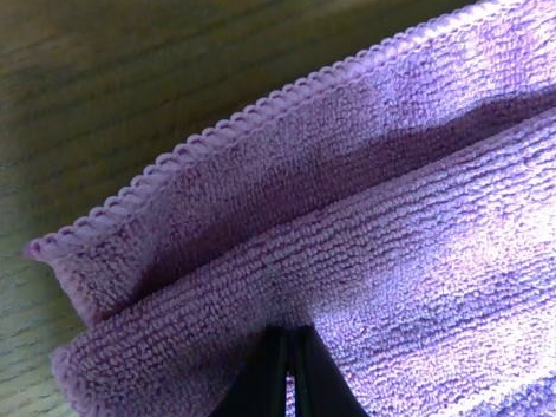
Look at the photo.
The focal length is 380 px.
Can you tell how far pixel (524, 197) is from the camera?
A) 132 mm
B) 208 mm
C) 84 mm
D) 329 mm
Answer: C
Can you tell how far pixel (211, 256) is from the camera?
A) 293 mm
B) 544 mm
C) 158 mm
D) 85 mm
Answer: D
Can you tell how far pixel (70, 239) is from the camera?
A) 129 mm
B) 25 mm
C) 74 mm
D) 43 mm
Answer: C
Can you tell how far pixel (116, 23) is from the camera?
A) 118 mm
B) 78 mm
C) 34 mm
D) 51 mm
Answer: B
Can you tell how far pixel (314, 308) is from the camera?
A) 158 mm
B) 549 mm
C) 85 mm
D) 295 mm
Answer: C
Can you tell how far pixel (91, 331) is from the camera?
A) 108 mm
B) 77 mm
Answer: B
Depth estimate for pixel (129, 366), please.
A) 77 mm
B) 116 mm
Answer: A
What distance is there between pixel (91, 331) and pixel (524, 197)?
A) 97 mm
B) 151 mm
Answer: A
